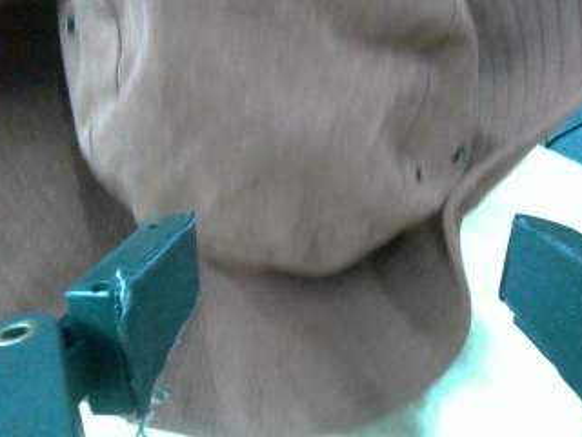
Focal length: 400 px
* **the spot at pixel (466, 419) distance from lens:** 0.230 m
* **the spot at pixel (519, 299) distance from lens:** 0.087 m
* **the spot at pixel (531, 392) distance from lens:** 0.235 m
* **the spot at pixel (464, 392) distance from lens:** 0.241 m
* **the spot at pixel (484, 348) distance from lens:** 0.258 m
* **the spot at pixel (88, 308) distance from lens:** 0.065 m
